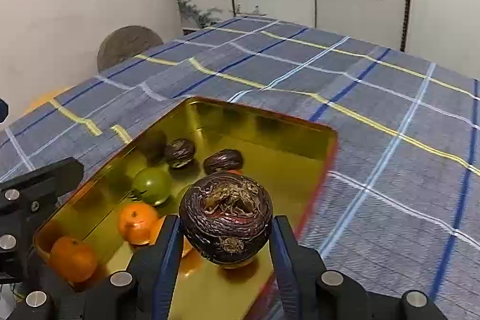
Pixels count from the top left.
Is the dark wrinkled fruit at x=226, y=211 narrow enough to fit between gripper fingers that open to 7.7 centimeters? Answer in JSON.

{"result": true}

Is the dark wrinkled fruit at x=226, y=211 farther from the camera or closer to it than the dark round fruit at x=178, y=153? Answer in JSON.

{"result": "closer"}

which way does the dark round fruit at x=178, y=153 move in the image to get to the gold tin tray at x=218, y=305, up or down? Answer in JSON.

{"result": "down"}

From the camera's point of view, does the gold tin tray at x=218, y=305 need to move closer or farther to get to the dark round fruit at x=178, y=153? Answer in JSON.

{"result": "farther"}

